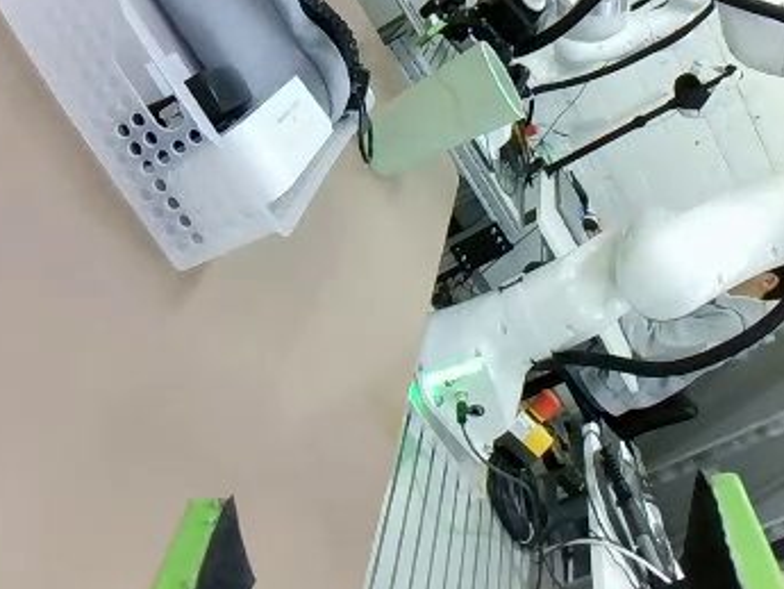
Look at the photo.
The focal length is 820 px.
Input: so where's the cup relative to the camera? x, y, z please, in inches, axes x right, y up, z backward.
Output: (1.9, 5.9, -32.4)
